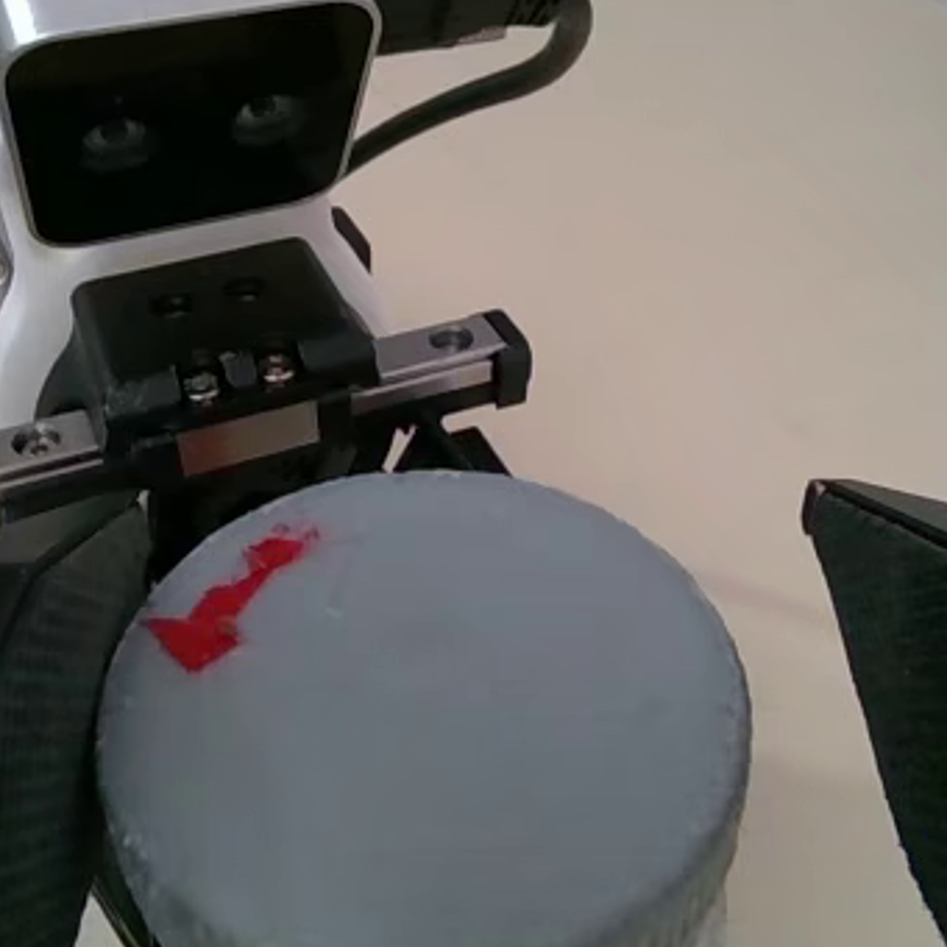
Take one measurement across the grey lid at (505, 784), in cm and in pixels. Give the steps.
Actual size ≈ 4.4 cm
Endpoints: (101, 784), (745, 784)
Apparent size = 745 − 101 = 644 px
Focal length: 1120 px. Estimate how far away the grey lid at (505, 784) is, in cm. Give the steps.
Distance = focal length × actual size ÷ apparent size = 1120 × 4.4 ÷ 644 = 7.7 cm
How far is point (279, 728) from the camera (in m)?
0.079
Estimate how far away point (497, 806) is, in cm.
7.4
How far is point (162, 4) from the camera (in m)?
0.113
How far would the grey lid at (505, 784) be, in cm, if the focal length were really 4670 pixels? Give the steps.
Distance = focal length × actual size ÷ apparent size = 4670 × 4.4 ÷ 644 = 31.9 cm
